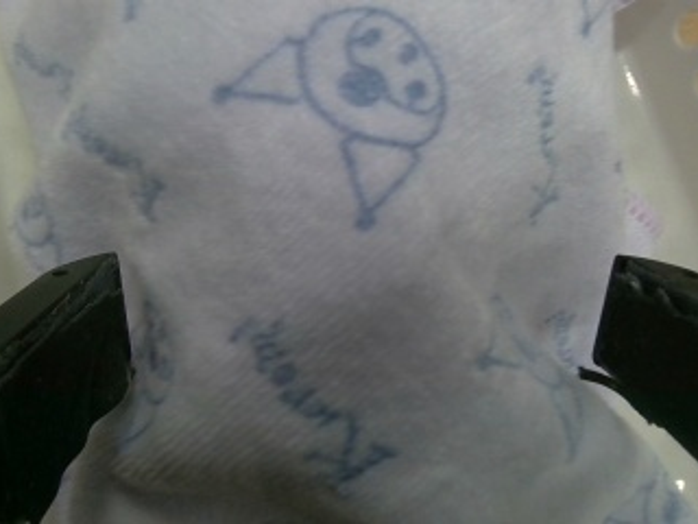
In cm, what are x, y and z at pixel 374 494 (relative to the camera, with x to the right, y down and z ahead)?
(0.3, 3.2, 6.6)

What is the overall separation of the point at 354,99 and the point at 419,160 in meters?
0.012

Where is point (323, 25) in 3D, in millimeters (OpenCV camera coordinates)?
(-3, -32, 64)

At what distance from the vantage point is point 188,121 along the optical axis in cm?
6.8

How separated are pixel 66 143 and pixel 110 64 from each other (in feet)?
0.047

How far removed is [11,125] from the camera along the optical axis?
0.128 meters

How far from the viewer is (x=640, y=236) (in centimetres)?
14.4

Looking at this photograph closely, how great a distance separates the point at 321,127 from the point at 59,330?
4.6 centimetres

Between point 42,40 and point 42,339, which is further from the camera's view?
point 42,40

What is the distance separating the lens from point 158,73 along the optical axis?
0.226ft

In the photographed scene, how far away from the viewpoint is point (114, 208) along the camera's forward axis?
72mm

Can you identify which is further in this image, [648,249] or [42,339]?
[648,249]

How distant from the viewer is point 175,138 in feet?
0.228

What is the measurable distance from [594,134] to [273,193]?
0.198 feet

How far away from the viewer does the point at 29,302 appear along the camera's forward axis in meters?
0.064

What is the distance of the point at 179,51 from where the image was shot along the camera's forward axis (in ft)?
0.222

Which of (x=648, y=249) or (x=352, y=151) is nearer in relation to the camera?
(x=352, y=151)
